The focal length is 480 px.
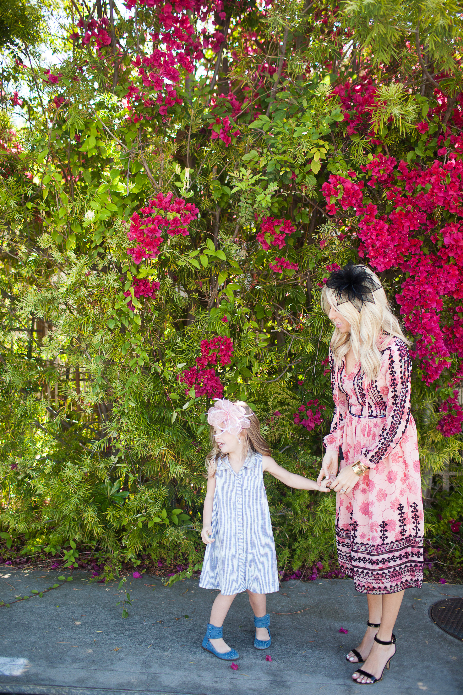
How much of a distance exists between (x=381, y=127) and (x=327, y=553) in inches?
91.8

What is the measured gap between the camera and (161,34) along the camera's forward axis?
8.34 ft

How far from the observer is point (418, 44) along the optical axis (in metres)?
2.12

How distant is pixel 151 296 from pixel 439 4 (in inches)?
69.6

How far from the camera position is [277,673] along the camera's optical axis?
199cm

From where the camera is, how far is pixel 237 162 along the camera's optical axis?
104 inches

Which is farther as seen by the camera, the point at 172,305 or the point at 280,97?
the point at 172,305

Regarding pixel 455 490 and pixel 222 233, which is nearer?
pixel 222 233

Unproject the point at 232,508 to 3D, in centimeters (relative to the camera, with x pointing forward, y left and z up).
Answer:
(211, -1, -71)

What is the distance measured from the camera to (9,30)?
2863 mm

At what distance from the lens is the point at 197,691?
73.9 inches

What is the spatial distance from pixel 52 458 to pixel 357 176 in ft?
7.97

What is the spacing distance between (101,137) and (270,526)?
7.13 ft

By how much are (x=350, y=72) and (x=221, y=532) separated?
259 cm

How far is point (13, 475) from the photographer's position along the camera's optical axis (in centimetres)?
294

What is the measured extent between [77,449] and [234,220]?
1.79 meters

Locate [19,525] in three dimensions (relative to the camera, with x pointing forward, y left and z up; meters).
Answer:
(2.93, 1.29, -1.09)

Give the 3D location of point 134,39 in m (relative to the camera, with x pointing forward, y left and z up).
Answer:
(2.59, 0.53, 1.66)

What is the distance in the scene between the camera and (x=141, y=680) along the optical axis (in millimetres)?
1918

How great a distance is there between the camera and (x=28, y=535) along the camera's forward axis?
10.1 feet

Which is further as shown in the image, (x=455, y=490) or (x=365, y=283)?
(x=455, y=490)

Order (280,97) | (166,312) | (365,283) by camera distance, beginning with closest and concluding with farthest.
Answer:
1. (365,283)
2. (280,97)
3. (166,312)

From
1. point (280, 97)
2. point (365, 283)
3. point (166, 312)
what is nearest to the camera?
point (365, 283)
